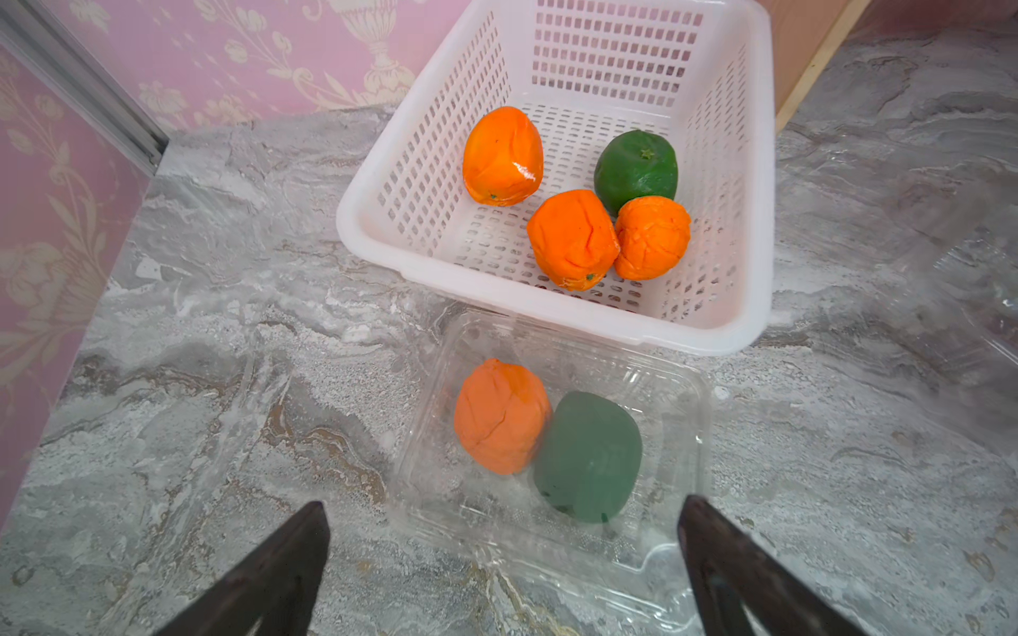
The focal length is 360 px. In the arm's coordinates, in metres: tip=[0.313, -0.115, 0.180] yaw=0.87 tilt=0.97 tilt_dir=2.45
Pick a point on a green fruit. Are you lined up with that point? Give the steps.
Green fruit: at (638, 168)
Where the gripper would land, going straight down: (510, 518)
Error right in the picture: about 0.110 m
Error up in the picture: about 0.240 m
Picture right, in the arm's axes = (cos(yaw), sin(yaw)) = (cos(0.87), sin(0.87)) = (0.645, 0.764)
Picture up, in the arm's axes = (-sin(yaw), cos(yaw)) = (-0.764, 0.645)
Move = error right * picture right + error up * picture up = 0.110 * (0.645, 0.764) + 0.240 * (-0.764, 0.645) = (-0.112, 0.239) m
New position = tip + move = (0.313, -0.115) + (-0.112, 0.239) = (0.201, 0.124) m
Distance to move = sqrt((-0.112)^2 + 0.239^2) = 0.264 m
Lined up (within 0.02 m)? 0.264 >= 0.02, so no
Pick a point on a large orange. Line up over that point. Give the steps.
Large orange: at (503, 155)
Where the gripper would land, going straight down: (510, 518)
Error right in the picture: about -0.001 m
Error up in the picture: about 0.252 m
Picture right, in the arm's axes = (cos(yaw), sin(yaw)) = (cos(0.87), sin(0.87)) = (0.645, 0.764)
Picture up, in the arm's axes = (-sin(yaw), cos(yaw)) = (-0.764, 0.645)
Move = error right * picture right + error up * picture up = -0.001 * (0.645, 0.764) + 0.252 * (-0.764, 0.645) = (-0.193, 0.162) m
New position = tip + move = (0.313, -0.115) + (-0.193, 0.162) = (0.120, 0.047) m
Distance to move = sqrt((-0.193)^2 + 0.162^2) = 0.252 m
Lined up before moving (within 0.02 m)? 0.252 >= 0.02, so no
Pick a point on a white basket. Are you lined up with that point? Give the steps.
White basket: at (663, 67)
Where the gripper would land, going straight down: (510, 518)
Error right in the picture: about 0.168 m
Error up in the picture: about 0.392 m
Picture right, in the arm's axes = (cos(yaw), sin(yaw)) = (cos(0.87), sin(0.87)) = (0.645, 0.764)
Picture up, in the arm's axes = (-sin(yaw), cos(yaw)) = (-0.764, 0.645)
Move = error right * picture right + error up * picture up = 0.168 * (0.645, 0.764) + 0.392 * (-0.764, 0.645) = (-0.191, 0.381) m
New position = tip + move = (0.313, -0.115) + (-0.191, 0.381) = (0.122, 0.266) m
Distance to move = sqrt((-0.191)^2 + 0.381^2) = 0.426 m
Lined up (within 0.02 m)? 0.426 >= 0.02, so no
